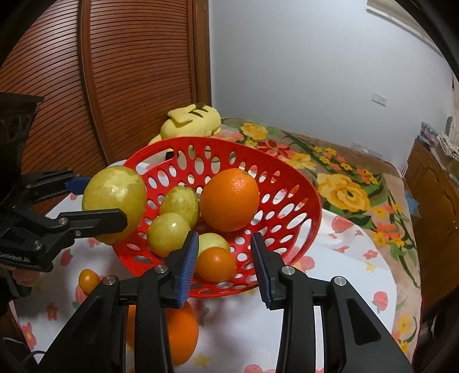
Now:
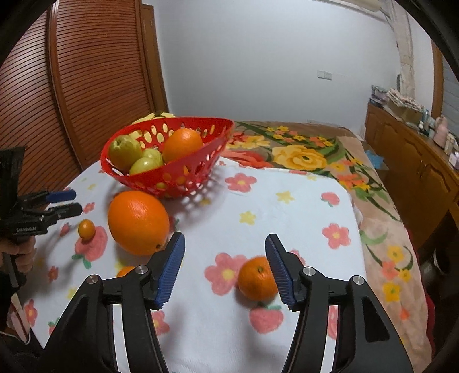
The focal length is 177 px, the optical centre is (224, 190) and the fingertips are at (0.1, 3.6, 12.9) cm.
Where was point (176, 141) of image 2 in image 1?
[223, 191]
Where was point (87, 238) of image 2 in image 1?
[88, 291]
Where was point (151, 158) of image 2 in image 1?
[183, 209]
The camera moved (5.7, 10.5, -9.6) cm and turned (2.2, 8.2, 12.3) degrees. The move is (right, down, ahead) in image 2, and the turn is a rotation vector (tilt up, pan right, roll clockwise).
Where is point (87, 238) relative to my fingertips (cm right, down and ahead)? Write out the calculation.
Match in image 1: (88, 291)
Lens distortion: too large to triangulate
Depth ~ 21.9 cm
Right of the camera ~ -22.7 cm
Down from the camera ~ 7.9 cm
Offset = (right, down, depth) - fingertips = (-22.7, 7.9, 21.9) - (0.1, 3.6, 12.9) = (-22.8, 4.3, 9.0) cm
Between the fingers? no
